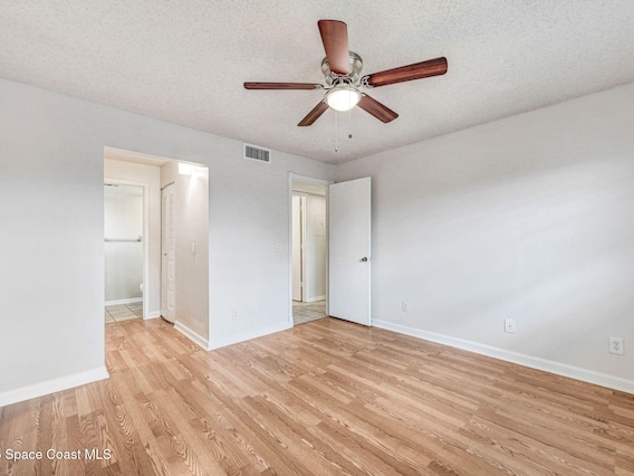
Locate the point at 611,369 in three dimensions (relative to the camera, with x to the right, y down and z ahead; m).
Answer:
(2.41, 1.08, 2.36)

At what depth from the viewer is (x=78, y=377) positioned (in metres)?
2.42

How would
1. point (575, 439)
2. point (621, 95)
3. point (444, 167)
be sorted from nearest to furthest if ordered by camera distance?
point (575, 439) < point (621, 95) < point (444, 167)

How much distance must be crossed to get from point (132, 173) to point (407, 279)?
4.22m

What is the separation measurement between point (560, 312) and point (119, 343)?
4586 millimetres

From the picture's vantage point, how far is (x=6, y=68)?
6.67ft

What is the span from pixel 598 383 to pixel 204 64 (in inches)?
156

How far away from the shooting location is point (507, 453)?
167 centimetres

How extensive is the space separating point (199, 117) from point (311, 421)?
2818 mm

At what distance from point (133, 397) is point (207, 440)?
893 millimetres

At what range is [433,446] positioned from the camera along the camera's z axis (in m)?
1.71

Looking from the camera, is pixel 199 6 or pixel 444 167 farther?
pixel 444 167

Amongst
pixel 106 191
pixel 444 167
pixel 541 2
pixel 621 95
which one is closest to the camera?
pixel 541 2

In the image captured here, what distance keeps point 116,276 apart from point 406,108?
560cm

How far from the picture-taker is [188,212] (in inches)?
146

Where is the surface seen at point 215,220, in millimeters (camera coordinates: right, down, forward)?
(-1151, -195, 3281)

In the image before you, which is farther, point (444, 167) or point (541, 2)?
point (444, 167)

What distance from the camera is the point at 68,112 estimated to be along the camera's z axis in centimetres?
240

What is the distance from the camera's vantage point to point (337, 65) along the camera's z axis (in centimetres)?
152

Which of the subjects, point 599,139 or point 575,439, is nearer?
point 575,439

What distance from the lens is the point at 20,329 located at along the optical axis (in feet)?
7.19

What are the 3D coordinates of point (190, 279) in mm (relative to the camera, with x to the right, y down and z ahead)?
(-1597, 530, 3631)

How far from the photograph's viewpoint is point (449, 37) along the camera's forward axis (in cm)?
173
